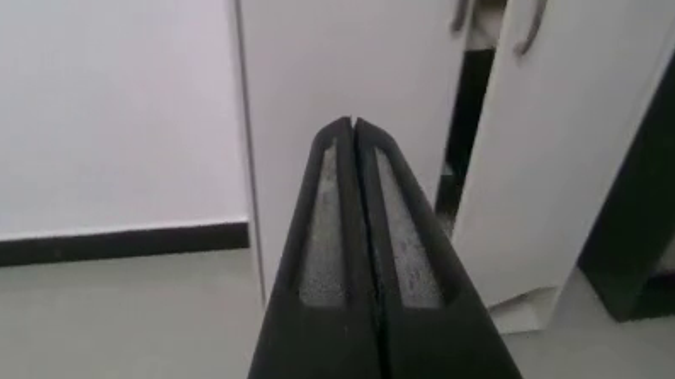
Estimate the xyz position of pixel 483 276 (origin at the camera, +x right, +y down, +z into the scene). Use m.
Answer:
(0.212, 0.127, 0.839)

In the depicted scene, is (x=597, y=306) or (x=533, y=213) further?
(x=597, y=306)

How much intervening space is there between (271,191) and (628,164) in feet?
1.954

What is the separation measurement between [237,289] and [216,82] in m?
0.382

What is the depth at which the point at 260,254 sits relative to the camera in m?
0.710

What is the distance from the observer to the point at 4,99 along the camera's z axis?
792 millimetres

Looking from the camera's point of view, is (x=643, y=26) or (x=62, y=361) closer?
(x=643, y=26)

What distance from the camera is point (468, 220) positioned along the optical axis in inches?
29.65

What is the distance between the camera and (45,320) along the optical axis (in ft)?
3.081

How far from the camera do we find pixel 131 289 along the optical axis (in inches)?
38.90

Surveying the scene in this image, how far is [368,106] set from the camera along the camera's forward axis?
595 millimetres

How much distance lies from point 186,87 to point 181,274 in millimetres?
366

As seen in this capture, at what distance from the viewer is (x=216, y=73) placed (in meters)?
0.824

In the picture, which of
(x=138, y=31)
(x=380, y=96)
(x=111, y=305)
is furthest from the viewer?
(x=111, y=305)

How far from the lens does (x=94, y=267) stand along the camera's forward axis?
3.328ft

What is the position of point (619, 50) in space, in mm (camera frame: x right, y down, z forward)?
(303, -151, 610)

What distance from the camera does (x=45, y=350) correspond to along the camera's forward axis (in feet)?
2.957

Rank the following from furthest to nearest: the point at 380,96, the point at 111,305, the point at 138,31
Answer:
the point at 111,305 > the point at 138,31 > the point at 380,96

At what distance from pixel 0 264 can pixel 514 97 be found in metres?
0.921

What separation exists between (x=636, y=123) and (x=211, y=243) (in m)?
0.720

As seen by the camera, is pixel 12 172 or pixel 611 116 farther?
pixel 12 172

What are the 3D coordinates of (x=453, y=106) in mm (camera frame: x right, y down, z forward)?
(126, -93, 621)

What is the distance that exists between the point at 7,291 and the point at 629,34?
103.4cm
